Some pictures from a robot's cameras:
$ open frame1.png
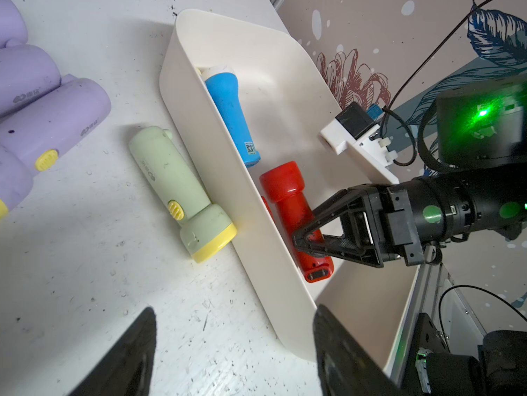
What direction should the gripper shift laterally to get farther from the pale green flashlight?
Right.
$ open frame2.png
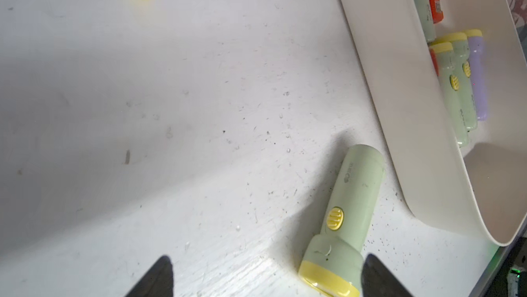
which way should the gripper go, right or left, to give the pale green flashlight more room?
Left.
